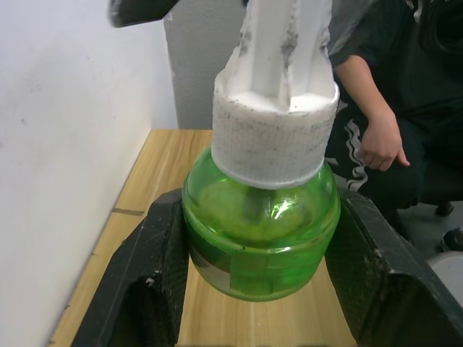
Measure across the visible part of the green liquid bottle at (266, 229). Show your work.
Real size ≈ 3.6 cm
Edge pixels: (185, 218), (330, 238)
Apparent size = √((330 − 185)² + (238 − 218)²) = 146 px
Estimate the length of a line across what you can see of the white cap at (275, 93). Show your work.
Real size ≈ 2.4 cm
Edge pixels: (215, 92), (338, 96)
Apparent size = √((338 − 215)² + (96 − 92)²) = 123 px
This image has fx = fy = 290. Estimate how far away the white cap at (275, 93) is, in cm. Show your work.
Distance from the camera = focal length × real size ÷ apparent size = 290 × 2.4 ÷ 123 = 5.7 cm
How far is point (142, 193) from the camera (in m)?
0.426
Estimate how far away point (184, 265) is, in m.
0.076
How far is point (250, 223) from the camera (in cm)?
6.3
